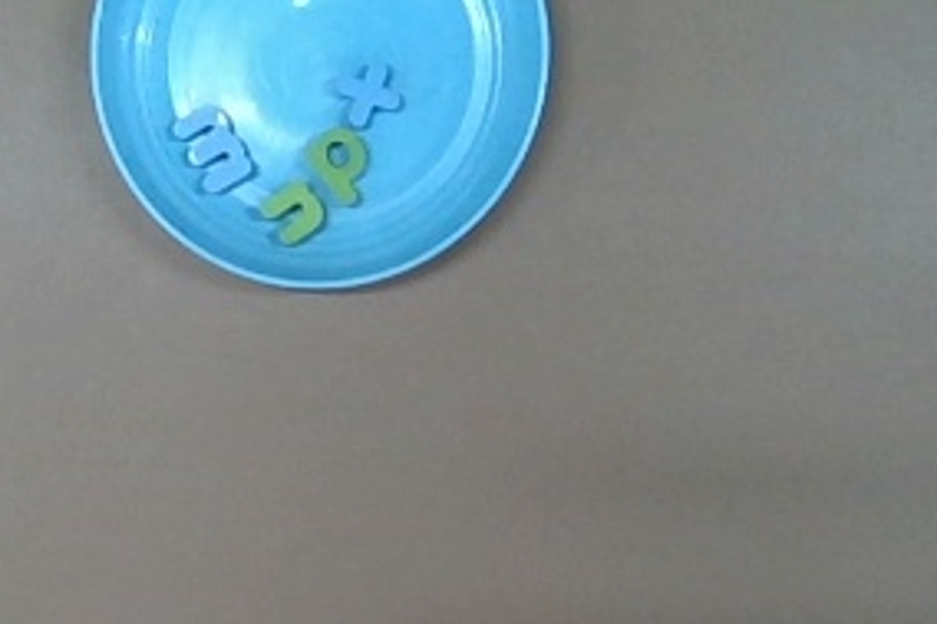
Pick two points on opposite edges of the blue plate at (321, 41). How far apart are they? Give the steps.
True size: about 20.0 cm
Opposite edges: (94, 52), (549, 52)
Size in the image = 549 - 94 = 455 px
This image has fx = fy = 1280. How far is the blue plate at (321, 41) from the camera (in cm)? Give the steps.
Distance = focal length * true size / size in the image = 1280 * 20.0 / 455 = 56.3 cm
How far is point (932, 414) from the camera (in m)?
0.59
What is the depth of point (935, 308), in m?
0.59
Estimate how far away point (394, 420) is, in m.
0.60
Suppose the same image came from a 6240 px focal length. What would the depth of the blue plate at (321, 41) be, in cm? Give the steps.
Distance = focal length * true size / size in the image = 6240 * 20.0 / 455 = 274.3 cm
